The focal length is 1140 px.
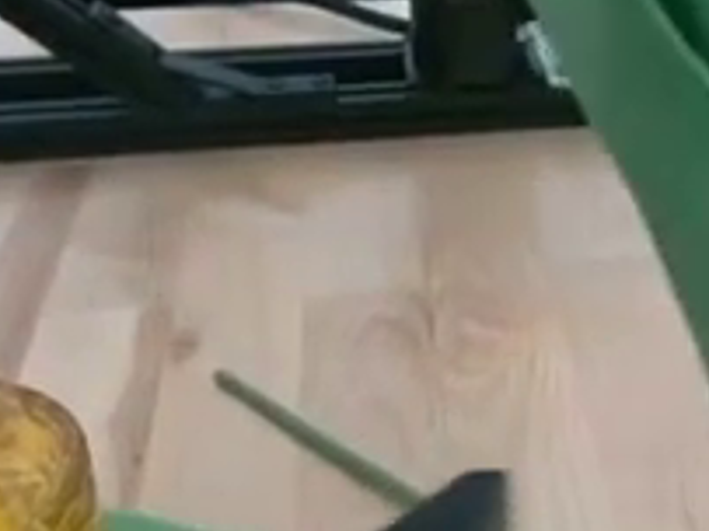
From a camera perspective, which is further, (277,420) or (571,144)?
(571,144)

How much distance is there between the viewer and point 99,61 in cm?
52.8

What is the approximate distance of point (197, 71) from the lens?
0.540m

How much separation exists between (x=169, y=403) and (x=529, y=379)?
118 mm

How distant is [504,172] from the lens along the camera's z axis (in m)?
0.505

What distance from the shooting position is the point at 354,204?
0.492 metres

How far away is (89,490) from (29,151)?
0.992 feet

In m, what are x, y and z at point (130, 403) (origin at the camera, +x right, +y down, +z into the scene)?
(-0.070, 0.046, 0.395)

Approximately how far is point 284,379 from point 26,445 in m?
0.141

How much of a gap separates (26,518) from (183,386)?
0.481ft

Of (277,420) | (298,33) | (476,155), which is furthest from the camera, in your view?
(298,33)

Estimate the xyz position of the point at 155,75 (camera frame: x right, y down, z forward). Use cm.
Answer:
(-8.2, -8.3, 53.3)

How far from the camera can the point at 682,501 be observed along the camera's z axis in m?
0.324

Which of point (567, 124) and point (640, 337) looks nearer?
point (640, 337)

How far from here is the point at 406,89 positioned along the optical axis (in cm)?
54.4

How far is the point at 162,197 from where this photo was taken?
51.1cm

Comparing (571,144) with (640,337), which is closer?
(640,337)

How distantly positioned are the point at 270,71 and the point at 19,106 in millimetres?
111

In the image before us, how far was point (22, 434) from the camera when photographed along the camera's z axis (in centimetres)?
26.5

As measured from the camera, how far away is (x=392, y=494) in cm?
34.1

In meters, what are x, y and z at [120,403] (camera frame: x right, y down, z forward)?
(-0.073, 0.046, 0.396)

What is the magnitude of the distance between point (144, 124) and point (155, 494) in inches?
9.03

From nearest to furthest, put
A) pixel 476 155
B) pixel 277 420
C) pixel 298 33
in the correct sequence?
pixel 277 420, pixel 476 155, pixel 298 33
